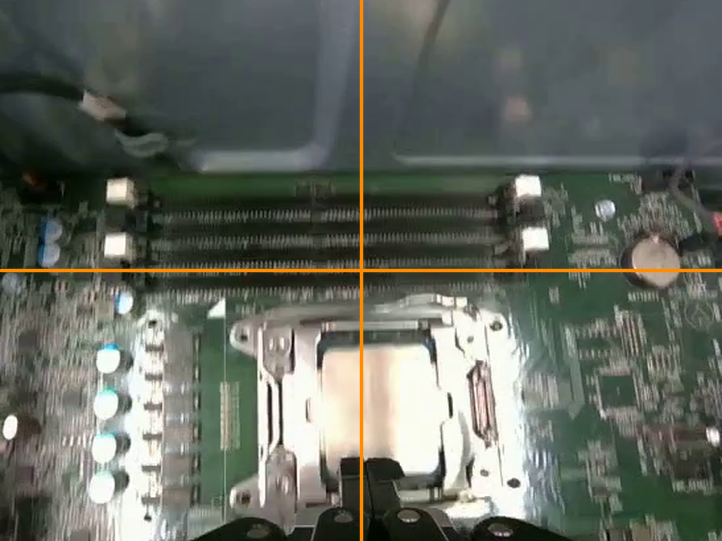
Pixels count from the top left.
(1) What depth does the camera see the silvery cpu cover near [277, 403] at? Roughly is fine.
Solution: I'd estimate 18 cm.
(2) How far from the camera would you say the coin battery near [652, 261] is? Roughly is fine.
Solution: Estimated at 21 cm.
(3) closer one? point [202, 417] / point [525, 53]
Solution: It's point [525, 53].
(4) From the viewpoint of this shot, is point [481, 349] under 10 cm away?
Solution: no
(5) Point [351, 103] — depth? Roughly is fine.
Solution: It's 17 cm away.
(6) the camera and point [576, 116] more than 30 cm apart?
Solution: no
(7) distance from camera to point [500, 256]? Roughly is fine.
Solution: Roughly 20 cm.
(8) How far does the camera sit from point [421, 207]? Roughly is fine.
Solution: 21 cm from the camera.
